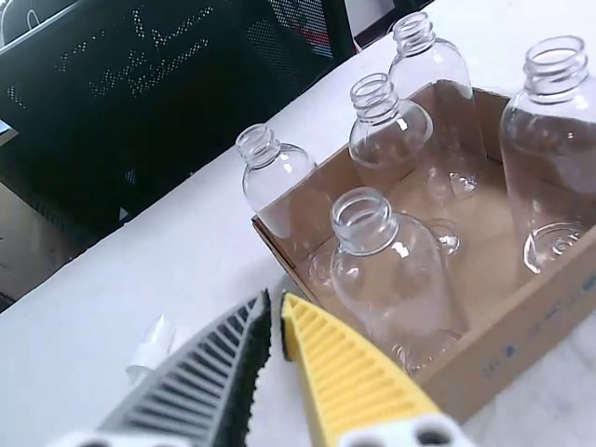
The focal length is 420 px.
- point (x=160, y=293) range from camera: 37.2 cm
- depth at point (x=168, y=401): 8.7 cm
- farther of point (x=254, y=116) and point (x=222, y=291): point (x=254, y=116)
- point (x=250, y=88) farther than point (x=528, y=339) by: 42.6 cm
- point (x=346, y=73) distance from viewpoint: 48.9 cm
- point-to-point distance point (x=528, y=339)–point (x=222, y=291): 21.9 cm
